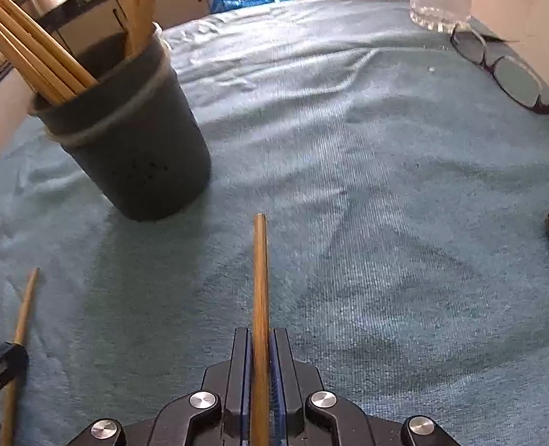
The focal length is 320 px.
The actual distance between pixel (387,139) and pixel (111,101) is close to 163 mm.
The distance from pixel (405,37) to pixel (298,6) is 178 mm.
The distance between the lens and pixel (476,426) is 94 mm.
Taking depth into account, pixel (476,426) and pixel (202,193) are 197 mm apart.
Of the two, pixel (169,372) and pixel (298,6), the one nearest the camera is pixel (169,372).
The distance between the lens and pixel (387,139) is 194 mm.
